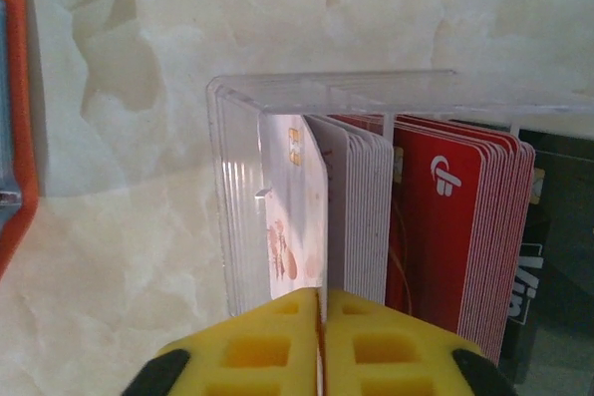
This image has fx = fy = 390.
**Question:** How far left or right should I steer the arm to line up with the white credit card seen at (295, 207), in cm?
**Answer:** 0.8 cm left to line up with the white credit card seen at (295, 207).

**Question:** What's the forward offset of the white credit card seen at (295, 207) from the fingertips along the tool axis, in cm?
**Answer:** Approximately 3.0 cm.

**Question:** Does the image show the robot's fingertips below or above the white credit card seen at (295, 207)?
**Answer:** In the image, the robot's fingertips are below the white credit card seen at (295, 207).

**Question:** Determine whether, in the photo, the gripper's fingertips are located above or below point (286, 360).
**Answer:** In the photo, the gripper's fingertips are above point (286, 360).

